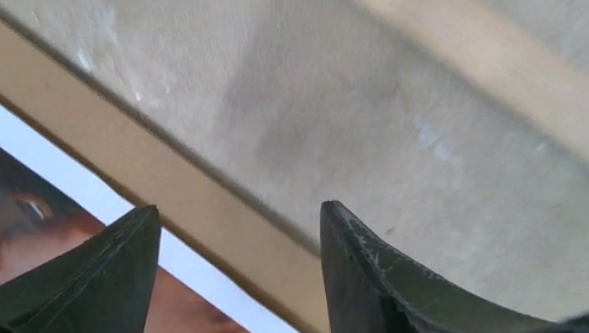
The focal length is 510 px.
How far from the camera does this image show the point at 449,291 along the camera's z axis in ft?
0.284

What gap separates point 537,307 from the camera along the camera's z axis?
0.187m

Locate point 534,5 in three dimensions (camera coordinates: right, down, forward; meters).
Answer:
(0.074, -0.050, 0.157)

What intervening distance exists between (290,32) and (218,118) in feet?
0.133

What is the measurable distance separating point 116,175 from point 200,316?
6.5 centimetres

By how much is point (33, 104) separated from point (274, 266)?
11.1 cm

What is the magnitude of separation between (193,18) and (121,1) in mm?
27

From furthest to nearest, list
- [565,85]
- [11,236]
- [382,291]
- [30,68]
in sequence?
[11,236] > [30,68] > [565,85] > [382,291]

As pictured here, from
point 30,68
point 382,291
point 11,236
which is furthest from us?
point 11,236

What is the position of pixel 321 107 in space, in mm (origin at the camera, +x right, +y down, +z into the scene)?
(9, -21, 177)

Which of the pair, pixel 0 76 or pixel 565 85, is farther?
pixel 0 76

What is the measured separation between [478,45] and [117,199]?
141 millimetres

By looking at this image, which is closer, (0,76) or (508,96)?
(508,96)

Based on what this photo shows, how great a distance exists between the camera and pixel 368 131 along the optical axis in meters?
0.177

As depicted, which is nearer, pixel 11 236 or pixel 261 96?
pixel 261 96

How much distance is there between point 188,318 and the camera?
0.207 metres

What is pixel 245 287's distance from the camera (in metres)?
0.200

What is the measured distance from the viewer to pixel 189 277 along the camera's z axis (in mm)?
201

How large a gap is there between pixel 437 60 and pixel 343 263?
0.084 m

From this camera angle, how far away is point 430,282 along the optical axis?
0.297ft

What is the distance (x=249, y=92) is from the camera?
17.9cm

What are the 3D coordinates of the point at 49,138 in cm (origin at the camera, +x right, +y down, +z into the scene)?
(-9.6, -1.1, 19.4)

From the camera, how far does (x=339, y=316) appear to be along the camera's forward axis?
12.2 centimetres
